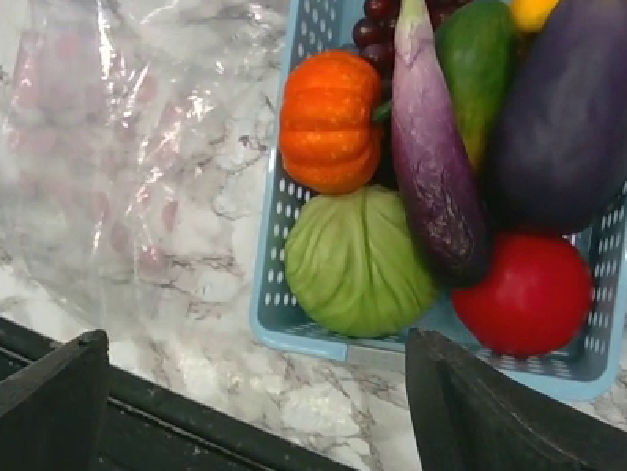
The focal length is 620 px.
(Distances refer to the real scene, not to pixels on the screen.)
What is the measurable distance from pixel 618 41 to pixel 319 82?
0.494 feet

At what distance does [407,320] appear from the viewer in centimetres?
38.0

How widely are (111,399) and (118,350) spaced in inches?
1.67

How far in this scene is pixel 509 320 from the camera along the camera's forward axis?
355 mm

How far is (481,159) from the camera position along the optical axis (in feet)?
1.20

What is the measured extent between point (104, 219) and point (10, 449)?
0.46 m

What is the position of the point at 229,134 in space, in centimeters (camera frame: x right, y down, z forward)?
(-6.8, -8.0, 49.7)

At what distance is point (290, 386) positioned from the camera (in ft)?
1.52

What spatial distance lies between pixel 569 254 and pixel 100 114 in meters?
0.40

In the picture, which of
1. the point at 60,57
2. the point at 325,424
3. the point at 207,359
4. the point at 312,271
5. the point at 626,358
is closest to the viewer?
the point at 312,271

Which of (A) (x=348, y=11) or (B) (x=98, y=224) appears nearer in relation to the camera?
(A) (x=348, y=11)

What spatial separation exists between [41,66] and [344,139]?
35.5 cm

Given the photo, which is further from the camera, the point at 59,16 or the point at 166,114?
the point at 59,16

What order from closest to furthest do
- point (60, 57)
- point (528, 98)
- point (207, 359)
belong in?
point (528, 98), point (207, 359), point (60, 57)

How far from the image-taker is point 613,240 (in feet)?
1.16

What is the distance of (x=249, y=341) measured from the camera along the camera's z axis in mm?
475

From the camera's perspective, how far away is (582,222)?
33.4 centimetres

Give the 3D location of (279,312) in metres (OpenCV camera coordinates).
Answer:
(-0.023, 0.052, 0.413)

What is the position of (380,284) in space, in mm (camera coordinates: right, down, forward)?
(39, 29, 365)

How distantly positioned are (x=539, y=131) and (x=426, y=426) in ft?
0.76

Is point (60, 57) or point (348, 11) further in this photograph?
point (60, 57)

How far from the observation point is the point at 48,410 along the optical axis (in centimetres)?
10.6

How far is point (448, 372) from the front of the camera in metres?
0.11
